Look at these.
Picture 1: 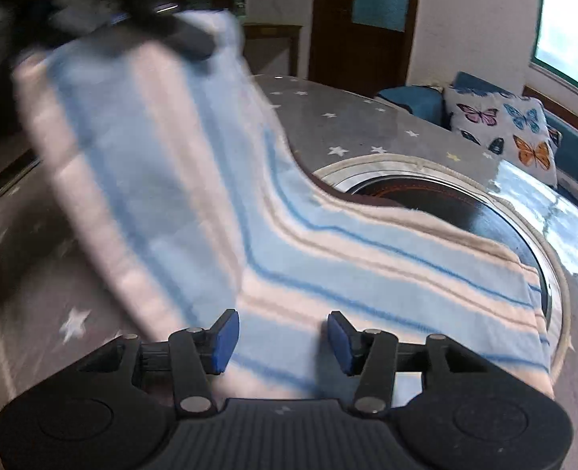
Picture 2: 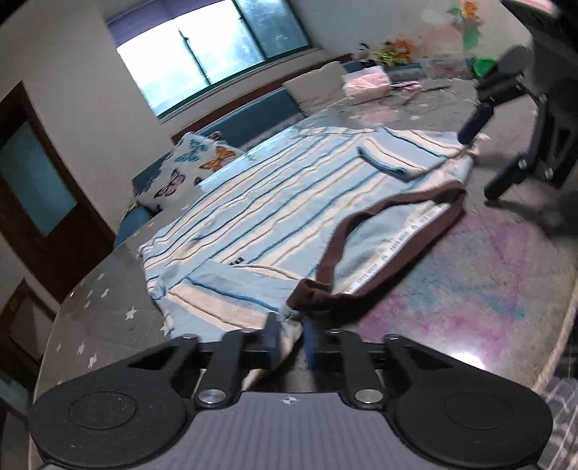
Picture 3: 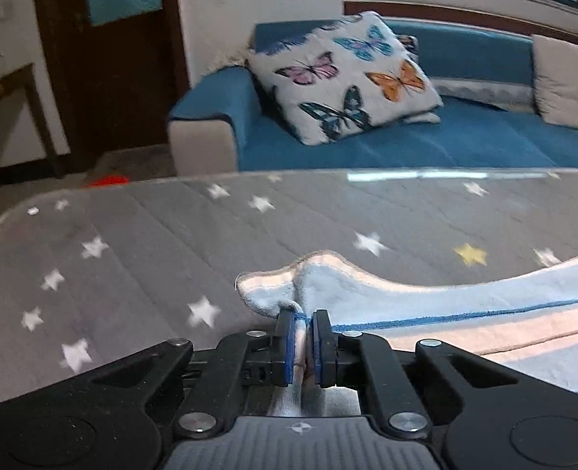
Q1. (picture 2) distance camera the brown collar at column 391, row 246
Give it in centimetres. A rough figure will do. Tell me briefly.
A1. Approximately 19 cm.

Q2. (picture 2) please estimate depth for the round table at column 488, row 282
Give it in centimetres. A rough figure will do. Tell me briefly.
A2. The depth is 14 cm.

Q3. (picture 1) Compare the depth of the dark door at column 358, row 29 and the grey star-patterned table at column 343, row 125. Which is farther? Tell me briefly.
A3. It's the dark door.

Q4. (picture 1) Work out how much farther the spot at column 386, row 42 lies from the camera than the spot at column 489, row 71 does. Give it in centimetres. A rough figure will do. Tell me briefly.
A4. The spot at column 386, row 42 is farther by 48 cm.

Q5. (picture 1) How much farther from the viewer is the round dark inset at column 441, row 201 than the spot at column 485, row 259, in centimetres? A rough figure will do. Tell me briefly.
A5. Around 9 cm deeper.

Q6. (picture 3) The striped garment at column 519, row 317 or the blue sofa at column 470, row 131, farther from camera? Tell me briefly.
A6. The blue sofa, I'd say.

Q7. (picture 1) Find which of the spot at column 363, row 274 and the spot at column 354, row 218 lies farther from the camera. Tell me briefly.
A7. I'd go with the spot at column 354, row 218.

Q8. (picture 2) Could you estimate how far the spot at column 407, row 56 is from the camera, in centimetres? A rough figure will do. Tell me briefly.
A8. Its depth is about 173 cm.

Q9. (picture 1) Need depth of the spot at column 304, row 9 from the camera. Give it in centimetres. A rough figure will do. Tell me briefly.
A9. The depth is 193 cm.

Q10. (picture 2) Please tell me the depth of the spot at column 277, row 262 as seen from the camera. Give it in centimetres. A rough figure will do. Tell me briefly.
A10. About 24 cm.

